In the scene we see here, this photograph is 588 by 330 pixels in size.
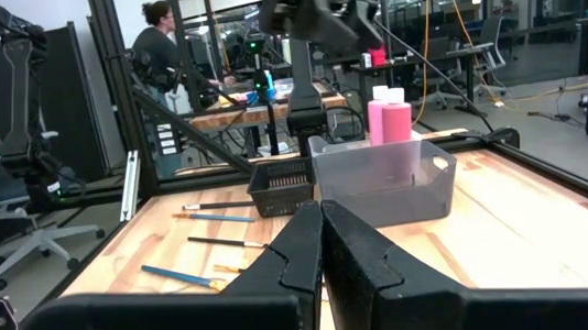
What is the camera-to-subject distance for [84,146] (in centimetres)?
352.7

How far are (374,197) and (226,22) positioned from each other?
11.546ft

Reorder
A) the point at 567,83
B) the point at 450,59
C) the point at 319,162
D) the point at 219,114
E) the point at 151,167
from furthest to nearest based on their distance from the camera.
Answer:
the point at 567,83, the point at 450,59, the point at 219,114, the point at 151,167, the point at 319,162

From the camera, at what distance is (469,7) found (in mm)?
4581

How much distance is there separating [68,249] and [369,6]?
2.779 metres

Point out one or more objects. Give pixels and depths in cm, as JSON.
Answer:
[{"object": "grey bin", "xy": [382, 178], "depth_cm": 61.8}]

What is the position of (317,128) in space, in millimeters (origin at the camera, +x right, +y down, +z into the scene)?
(49, -77, 747)

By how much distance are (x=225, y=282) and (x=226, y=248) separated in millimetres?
88

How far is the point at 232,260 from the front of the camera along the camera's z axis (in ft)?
1.597

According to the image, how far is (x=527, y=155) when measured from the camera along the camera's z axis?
656 mm

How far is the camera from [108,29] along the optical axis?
68.0 cm

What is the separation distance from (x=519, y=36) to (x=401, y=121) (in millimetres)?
5119

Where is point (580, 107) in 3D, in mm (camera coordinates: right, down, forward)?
(2941, -593, 3647)

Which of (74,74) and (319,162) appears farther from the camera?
(74,74)

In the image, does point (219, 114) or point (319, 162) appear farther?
point (219, 114)

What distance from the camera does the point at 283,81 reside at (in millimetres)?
2049

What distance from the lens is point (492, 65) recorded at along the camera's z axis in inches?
175.68

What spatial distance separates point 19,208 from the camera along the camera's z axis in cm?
217.9
